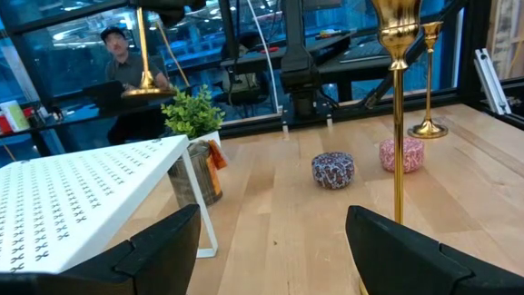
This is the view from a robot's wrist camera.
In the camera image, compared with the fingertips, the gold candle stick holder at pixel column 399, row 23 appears higher.
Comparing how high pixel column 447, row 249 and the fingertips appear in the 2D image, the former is lower.
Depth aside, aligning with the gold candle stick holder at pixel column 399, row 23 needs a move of 9.0 centimeters right and 7.8 centimeters up.
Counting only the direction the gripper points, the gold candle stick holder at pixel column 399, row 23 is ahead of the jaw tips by 11.4 centimeters.
